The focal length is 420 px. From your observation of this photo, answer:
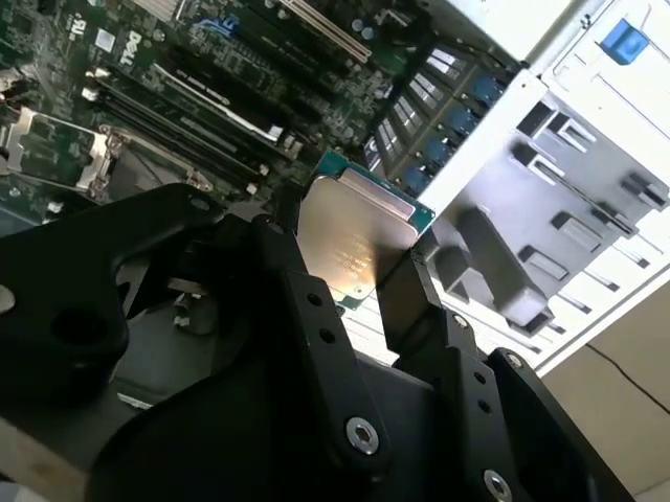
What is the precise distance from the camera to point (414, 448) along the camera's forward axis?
7.3 cm

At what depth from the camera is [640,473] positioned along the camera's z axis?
2215 millimetres

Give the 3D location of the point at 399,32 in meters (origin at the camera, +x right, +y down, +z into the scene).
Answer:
(0.044, -0.148, 0.281)

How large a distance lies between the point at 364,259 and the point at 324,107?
0.743 ft

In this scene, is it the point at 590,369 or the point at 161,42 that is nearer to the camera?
the point at 161,42

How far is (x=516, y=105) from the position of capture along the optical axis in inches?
7.71

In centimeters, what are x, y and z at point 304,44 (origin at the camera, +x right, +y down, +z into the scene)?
(-2.3, -15.7, 31.4)

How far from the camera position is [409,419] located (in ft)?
0.260

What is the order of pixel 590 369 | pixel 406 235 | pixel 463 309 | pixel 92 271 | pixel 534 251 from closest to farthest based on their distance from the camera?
1. pixel 92 271
2. pixel 406 235
3. pixel 534 251
4. pixel 463 309
5. pixel 590 369

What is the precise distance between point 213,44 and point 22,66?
154mm

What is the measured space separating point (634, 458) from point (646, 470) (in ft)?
0.538

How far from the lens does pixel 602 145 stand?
1.240ft

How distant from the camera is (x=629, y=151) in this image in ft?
1.281

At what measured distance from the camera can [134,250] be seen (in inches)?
3.21

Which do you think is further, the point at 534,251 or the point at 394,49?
the point at 534,251

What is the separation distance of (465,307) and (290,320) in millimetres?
443

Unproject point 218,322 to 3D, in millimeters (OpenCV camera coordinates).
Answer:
(-28, 17, 99)

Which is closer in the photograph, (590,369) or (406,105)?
(406,105)

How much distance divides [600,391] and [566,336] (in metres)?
1.662

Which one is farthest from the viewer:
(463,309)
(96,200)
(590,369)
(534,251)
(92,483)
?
(590,369)

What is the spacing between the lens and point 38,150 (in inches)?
14.08

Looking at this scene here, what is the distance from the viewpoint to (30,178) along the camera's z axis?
37.1 centimetres

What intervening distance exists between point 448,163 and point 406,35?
12.0cm
